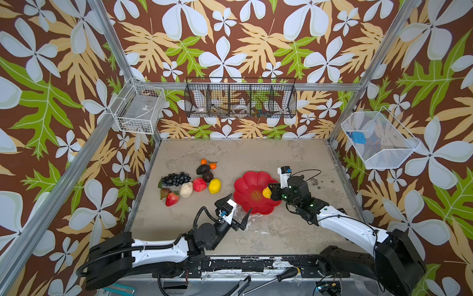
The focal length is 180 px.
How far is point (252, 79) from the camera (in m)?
0.928
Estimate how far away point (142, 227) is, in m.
0.865
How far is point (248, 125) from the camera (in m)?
1.175
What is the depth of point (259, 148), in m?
1.186
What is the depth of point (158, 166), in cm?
109.9
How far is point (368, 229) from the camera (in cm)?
47.9
